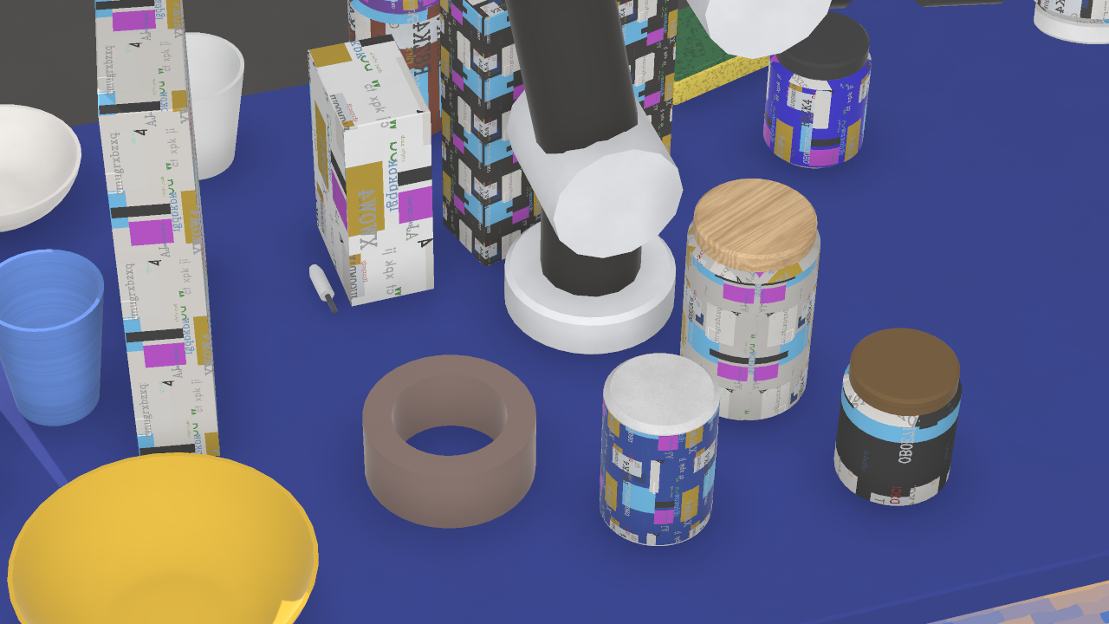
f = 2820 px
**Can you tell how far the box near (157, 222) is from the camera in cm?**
175

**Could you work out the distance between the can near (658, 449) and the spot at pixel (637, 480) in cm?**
3

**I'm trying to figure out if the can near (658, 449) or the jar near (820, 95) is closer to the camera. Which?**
can

